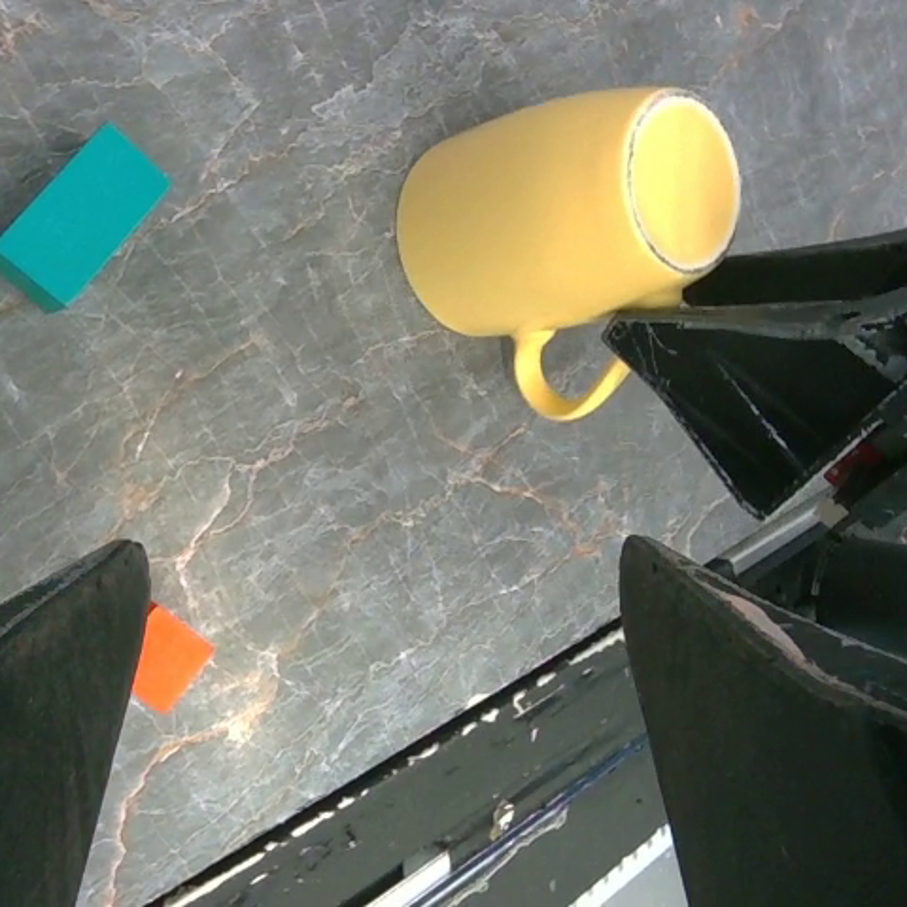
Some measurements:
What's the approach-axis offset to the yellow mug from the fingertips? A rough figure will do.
14 centimetres
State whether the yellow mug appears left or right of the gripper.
right
